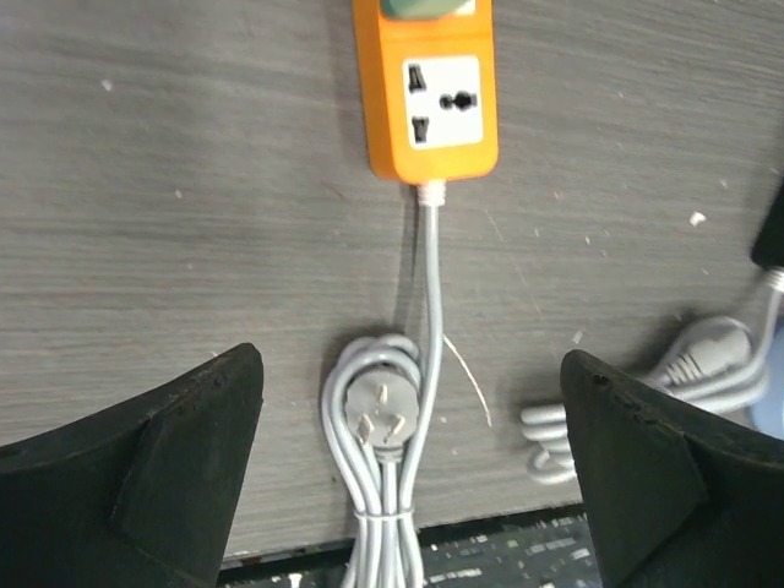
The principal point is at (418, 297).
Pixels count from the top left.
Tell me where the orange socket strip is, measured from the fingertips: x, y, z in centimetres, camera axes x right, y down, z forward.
(1.3, -11.8, 5.9)
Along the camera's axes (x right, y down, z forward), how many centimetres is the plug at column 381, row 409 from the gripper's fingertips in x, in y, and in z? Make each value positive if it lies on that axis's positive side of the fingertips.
(-1.4, 3.3, 9.1)
